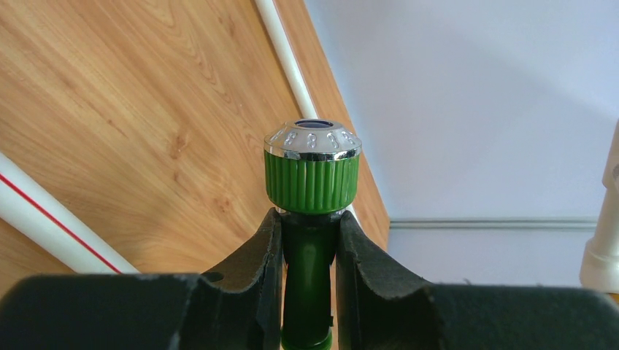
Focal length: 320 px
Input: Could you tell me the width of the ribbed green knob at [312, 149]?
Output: around 3.4 centimeters
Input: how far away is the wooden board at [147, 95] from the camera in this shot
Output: around 28.7 centimeters
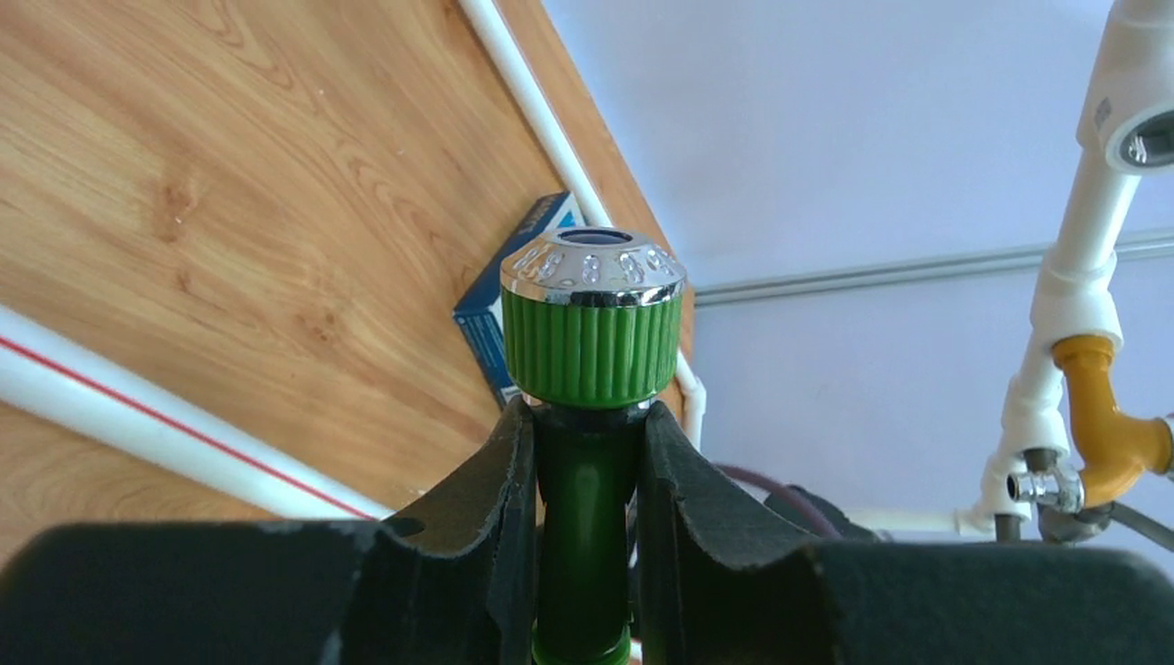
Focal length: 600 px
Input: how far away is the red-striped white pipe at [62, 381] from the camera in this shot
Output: around 21.0 centimeters
